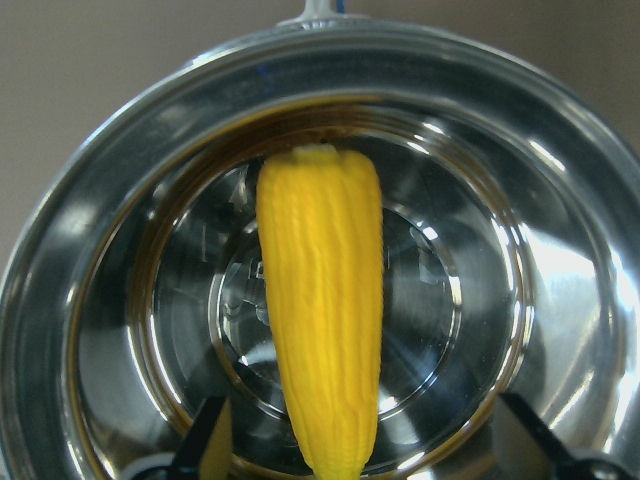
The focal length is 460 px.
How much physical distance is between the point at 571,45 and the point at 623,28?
3.2 centimetres

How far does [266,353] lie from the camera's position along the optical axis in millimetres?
244

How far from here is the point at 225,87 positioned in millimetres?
141

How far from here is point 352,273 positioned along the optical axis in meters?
0.189

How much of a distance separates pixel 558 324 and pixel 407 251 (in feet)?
0.258

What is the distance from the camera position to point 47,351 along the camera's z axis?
0.490ft

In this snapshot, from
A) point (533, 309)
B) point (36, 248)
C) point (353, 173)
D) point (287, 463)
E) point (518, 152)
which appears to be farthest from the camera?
point (287, 463)

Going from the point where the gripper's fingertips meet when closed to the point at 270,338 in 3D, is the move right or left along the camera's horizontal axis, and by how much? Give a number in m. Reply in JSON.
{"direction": "left", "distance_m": 0.040}

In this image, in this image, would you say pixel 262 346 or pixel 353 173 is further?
pixel 262 346

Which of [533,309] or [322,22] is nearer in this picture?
[322,22]

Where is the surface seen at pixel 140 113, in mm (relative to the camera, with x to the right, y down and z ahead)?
(-54, -37, 137)

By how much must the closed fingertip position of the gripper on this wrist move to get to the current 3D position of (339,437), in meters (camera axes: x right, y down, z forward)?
(-0.005, 0.031, 0.048)

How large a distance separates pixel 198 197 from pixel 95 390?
3.32 inches

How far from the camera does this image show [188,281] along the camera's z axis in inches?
8.70

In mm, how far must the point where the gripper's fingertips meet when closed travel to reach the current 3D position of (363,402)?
50

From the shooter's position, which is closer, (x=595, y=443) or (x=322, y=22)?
(x=322, y=22)

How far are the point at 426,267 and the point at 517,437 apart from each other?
0.411 ft

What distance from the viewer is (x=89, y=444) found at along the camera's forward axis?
166 mm

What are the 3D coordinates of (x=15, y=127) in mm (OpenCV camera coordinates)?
(-169, -61, 253)

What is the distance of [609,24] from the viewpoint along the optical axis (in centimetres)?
26.3

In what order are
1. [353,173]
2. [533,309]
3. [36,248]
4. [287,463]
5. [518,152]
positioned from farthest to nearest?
[287,463] → [533,309] → [353,173] → [518,152] → [36,248]

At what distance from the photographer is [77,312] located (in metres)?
0.154

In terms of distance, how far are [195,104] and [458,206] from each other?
5.28 inches

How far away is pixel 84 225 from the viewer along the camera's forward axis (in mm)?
141

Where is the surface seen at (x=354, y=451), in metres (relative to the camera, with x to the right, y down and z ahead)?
(0.014, 0.097, 0.212)

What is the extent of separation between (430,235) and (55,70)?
0.719 ft

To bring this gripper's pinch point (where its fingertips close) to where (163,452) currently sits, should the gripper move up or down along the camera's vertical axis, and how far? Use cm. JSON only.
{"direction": "down", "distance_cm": 3.2}
